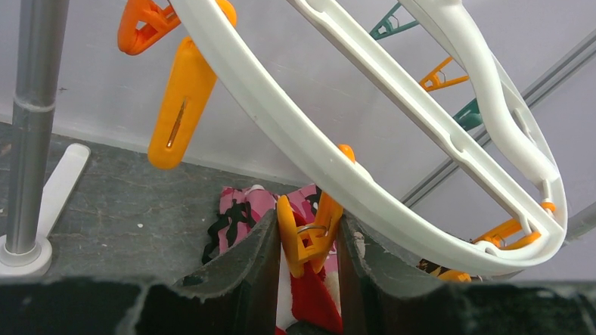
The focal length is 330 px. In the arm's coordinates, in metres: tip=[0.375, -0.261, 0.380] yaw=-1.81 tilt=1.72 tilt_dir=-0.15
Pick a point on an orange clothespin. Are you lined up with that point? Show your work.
Orange clothespin: at (307, 240)
Spot straight below the gripper: below the picture
Offset right in the picture ~ -0.004 m
Offset up in the picture ~ -0.018 m (measured parallel to the ground, though from here the point appears above the landing spot)
Picture right, in the arm's axes = (cos(yaw), sin(yaw)) = (cos(-1.81), sin(-1.81)) = (-0.237, -0.972)
Picture up, in the arm's axes = (-sin(yaw), cos(yaw)) = (0.972, -0.237)
Move = offset right * picture right + offset up * picture up = -0.004 * (-0.237, -0.972) + (-0.018) * (0.972, -0.237) = (-0.017, 0.008) m
Target = tip + move = (0.375, -0.261) + (-0.017, 0.008) = (0.358, -0.253) m
Distance to move = sqrt((-0.017)**2 + 0.008**2) = 0.019 m
Lined up (within 0.02 m)? 0.019 < 0.02, so yes
